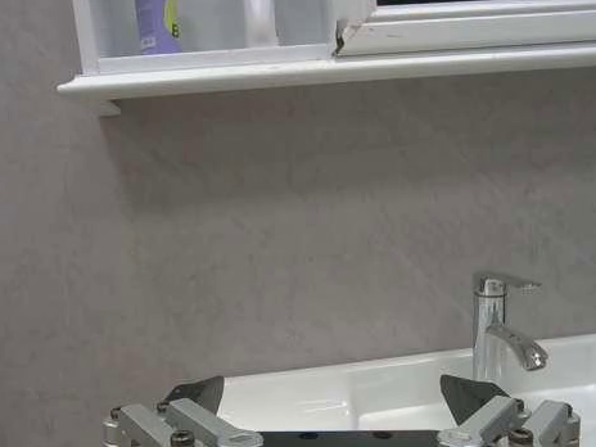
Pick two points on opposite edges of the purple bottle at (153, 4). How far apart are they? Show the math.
True span ~ 4.0 cm
Edges: (136, 7), (173, 2)
Span in the image = sqrt((173 - 136)**2 + (7 - 2)**2) = 37 px
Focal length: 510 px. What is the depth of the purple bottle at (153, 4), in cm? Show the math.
Depth = focal length * true span / span in the image = 510 * 4.0 / 37 = 55.1 cm
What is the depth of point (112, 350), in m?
0.681
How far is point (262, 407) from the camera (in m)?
0.665
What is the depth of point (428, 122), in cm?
67.7
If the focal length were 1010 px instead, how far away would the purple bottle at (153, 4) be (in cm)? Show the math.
Depth = focal length * true span / span in the image = 1010 * 4.0 / 37 = 109.2 cm
